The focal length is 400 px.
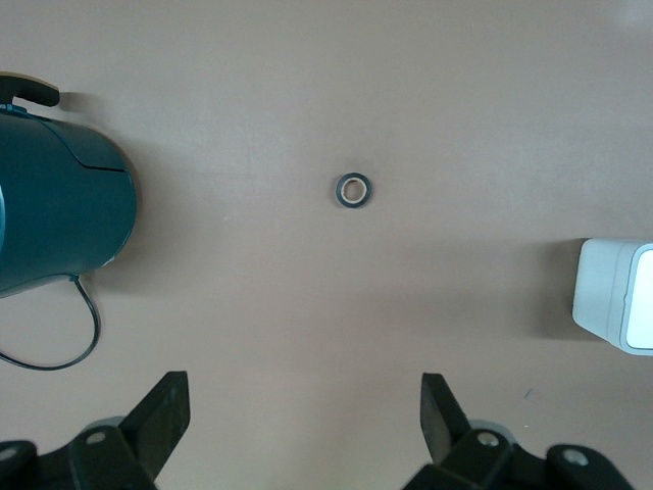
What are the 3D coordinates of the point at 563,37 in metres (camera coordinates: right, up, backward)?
(0.344, 0.312, -0.576)

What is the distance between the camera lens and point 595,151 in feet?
1.96

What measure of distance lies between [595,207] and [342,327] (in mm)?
438

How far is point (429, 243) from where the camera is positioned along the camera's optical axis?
619 millimetres

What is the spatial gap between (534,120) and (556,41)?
116 mm

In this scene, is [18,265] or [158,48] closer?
[18,265]

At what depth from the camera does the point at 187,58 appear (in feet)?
1.91

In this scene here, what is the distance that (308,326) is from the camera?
638mm

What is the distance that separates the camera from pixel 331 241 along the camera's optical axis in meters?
0.62

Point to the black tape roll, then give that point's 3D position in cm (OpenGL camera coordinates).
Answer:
[354,190], at (3.8, 9.0, -60.8)

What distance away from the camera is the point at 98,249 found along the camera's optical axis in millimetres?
538

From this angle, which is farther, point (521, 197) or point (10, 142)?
point (521, 197)

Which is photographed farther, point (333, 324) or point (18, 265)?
point (333, 324)

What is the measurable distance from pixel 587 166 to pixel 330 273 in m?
0.43

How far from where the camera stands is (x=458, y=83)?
0.58 m

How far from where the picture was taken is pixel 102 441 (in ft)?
0.34

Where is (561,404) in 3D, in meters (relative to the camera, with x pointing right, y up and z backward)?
(0.388, -0.260, -0.656)

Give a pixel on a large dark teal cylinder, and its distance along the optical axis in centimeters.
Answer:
[56,219], 43.4 centimeters

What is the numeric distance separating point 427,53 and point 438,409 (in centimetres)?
57.7
